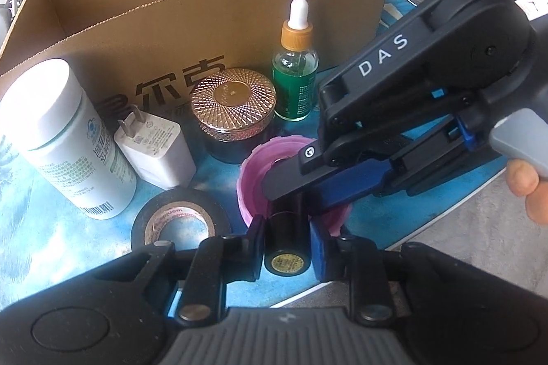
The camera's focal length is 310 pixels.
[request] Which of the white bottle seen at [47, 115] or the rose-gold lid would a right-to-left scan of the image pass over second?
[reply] the white bottle
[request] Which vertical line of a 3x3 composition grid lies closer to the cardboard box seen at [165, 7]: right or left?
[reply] left
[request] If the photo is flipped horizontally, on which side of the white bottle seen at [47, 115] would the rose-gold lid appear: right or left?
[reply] left
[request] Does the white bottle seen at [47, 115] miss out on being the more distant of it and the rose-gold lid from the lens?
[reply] yes
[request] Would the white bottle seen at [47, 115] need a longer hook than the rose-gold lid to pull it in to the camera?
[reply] no
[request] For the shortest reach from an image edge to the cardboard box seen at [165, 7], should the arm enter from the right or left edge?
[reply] left
